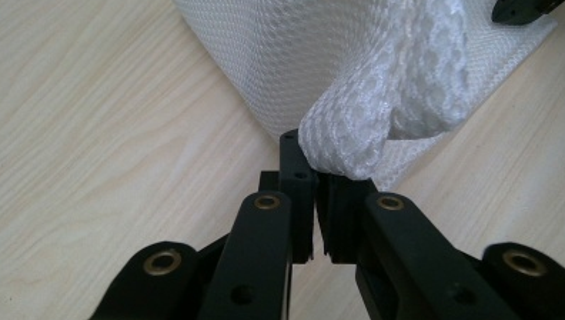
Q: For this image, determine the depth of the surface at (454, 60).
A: 0.069 m.
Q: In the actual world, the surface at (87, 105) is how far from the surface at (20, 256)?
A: 0.097 m.
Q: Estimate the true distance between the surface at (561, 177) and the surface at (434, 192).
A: 0.069 m.
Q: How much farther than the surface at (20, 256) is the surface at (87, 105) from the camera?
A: 0.027 m.
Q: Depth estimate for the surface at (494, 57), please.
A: 0.188 m.
